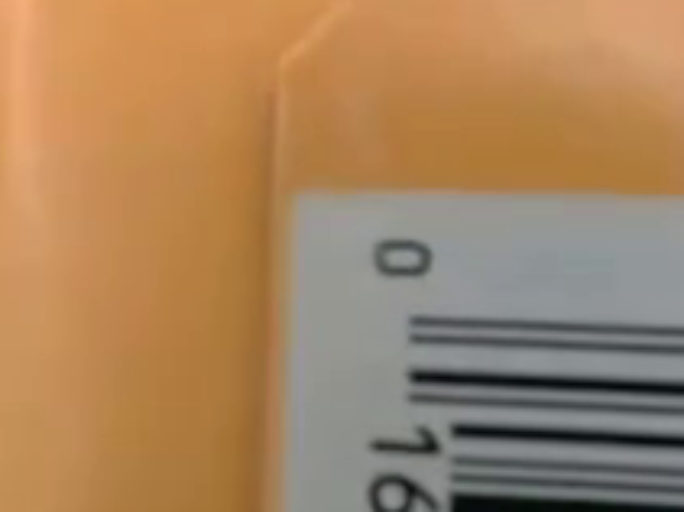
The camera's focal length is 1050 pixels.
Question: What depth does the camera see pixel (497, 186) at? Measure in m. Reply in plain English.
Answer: The depth is 0.057 m.

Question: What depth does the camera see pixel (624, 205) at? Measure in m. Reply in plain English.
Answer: The depth is 0.057 m.

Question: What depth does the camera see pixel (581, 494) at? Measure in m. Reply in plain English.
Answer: The depth is 0.056 m.

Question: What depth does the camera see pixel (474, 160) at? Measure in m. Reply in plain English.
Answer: The depth is 0.058 m.

